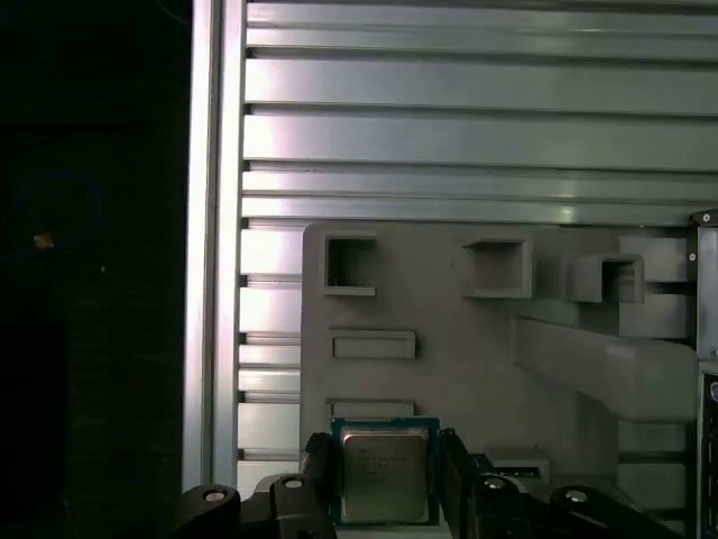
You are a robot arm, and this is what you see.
**How far is point (x=106, y=305) located from point (x=587, y=321) in mm? Digits only.**
1169

**How far is point (x=293, y=400) located from point (x=111, y=227) in mm? Digits only.**
1054

**How far is point (x=595, y=152) located from point (x=385, y=222) in mm? Digits only.**
158

